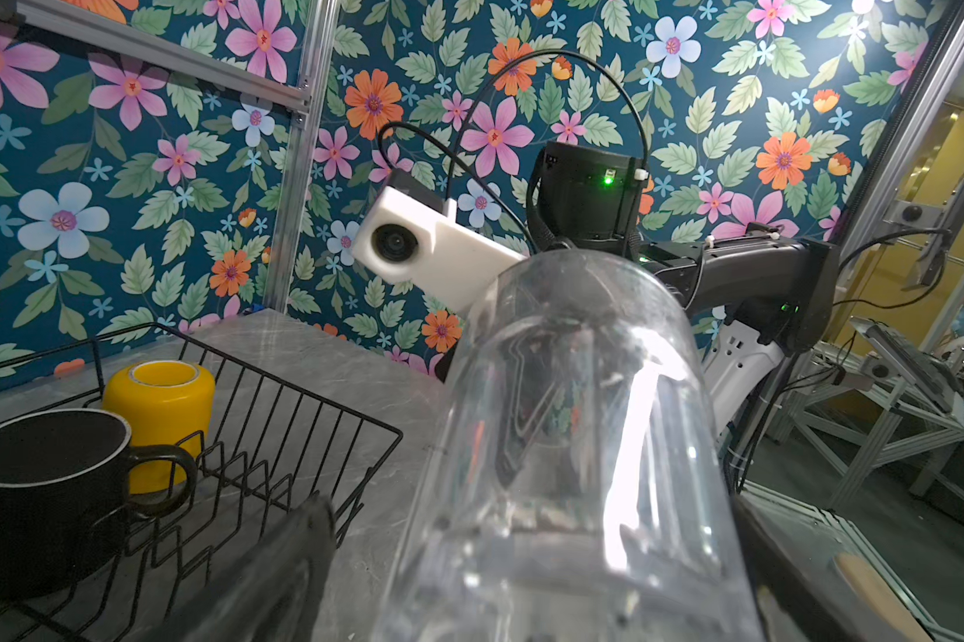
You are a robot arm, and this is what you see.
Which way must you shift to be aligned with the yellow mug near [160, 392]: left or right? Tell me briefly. I'm going with left.
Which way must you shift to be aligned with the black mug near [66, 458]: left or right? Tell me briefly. I'm going with left.
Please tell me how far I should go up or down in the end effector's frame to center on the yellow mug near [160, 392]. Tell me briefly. Move the gripper 14.7 centimeters down.
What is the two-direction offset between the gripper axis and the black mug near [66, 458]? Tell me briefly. Move 32.8 centimeters left and 13.4 centimeters down.
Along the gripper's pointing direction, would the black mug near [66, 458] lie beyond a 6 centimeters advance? yes
